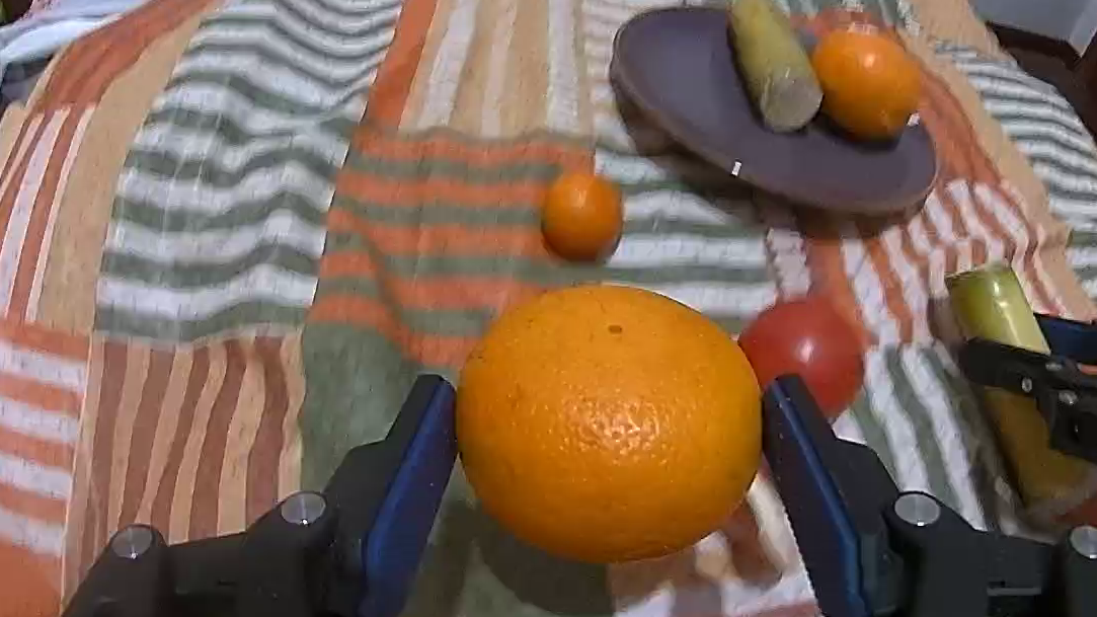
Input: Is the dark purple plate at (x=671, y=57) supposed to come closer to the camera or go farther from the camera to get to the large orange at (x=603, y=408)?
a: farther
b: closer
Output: b
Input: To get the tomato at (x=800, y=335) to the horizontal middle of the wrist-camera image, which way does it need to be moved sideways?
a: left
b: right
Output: a
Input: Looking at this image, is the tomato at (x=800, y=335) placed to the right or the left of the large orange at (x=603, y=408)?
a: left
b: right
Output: b
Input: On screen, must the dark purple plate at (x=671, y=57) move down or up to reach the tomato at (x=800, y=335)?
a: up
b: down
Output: b
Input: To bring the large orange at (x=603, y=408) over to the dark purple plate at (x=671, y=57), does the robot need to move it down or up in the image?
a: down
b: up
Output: b
